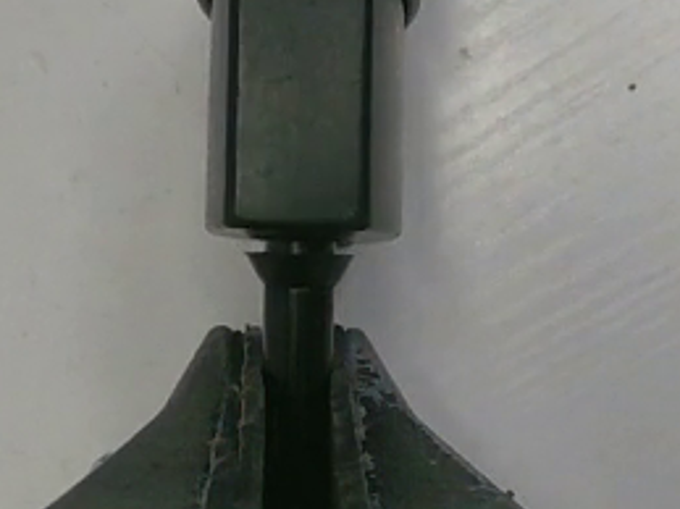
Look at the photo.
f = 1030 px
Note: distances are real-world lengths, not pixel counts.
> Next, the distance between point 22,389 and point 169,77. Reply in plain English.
The distance is about 59 millimetres.
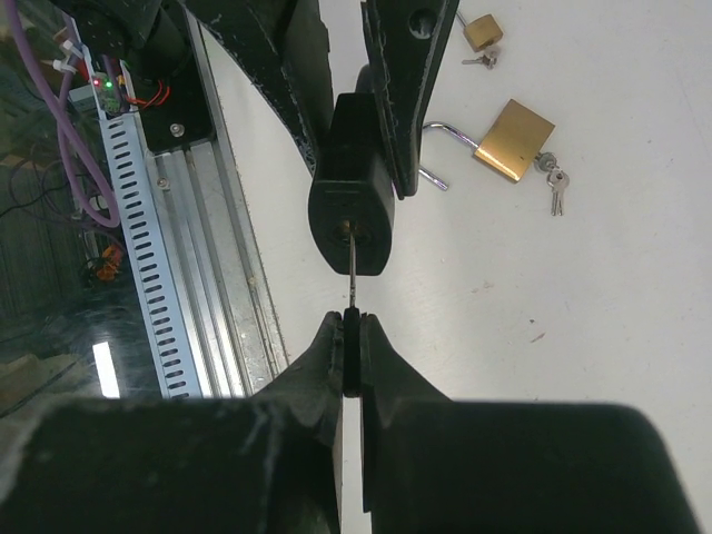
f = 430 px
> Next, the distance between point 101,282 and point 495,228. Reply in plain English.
The distance is about 711 millimetres.
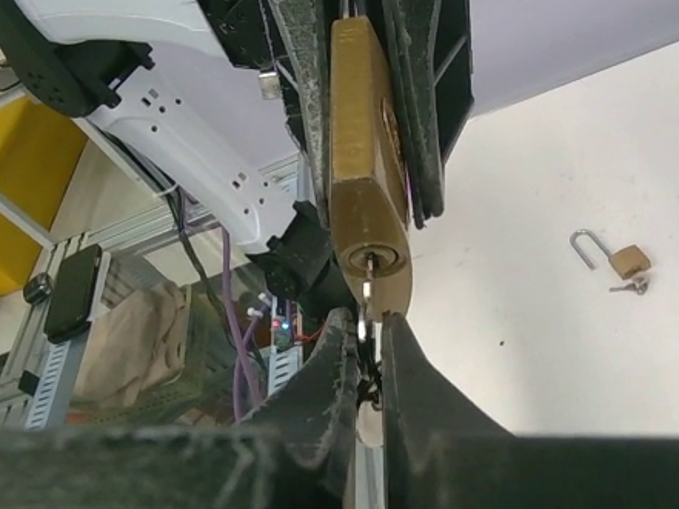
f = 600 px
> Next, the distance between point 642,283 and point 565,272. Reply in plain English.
The distance is about 75 millimetres.
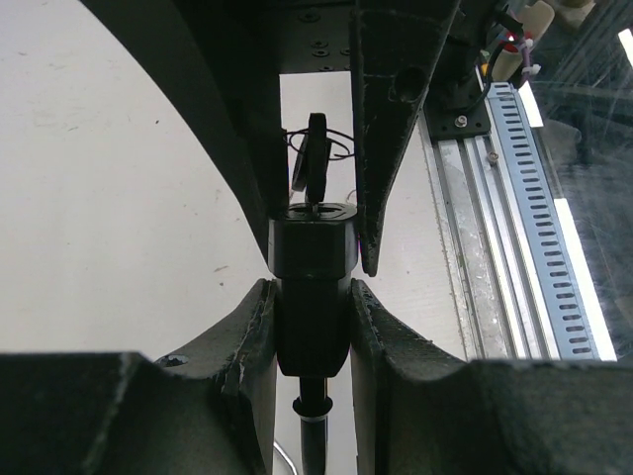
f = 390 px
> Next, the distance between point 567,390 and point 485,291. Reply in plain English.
The distance is about 391 millimetres.
